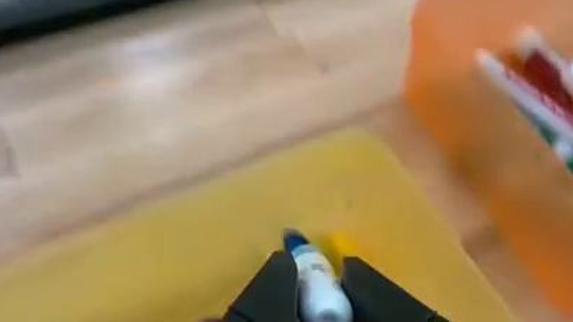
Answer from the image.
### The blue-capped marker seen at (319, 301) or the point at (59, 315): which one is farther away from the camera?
the point at (59, 315)

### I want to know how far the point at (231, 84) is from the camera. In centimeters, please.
around 29.2 centimeters

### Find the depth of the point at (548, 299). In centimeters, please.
around 22.5 centimeters

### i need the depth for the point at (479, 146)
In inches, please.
around 9.4 inches

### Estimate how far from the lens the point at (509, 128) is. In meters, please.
around 0.213 meters

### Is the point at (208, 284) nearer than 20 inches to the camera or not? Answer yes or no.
yes

